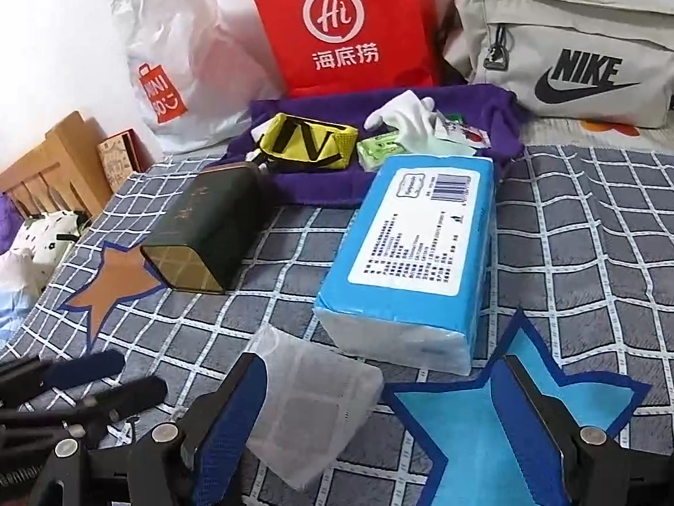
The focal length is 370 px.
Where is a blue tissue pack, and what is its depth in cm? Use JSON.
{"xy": [400, 294], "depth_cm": 20.0}
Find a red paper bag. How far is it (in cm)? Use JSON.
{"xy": [346, 4], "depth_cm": 38.8}
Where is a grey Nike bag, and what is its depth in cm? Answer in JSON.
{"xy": [576, 53], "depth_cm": 34.4}
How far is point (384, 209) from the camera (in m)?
0.250
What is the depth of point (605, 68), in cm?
34.0
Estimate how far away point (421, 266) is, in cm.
20.9
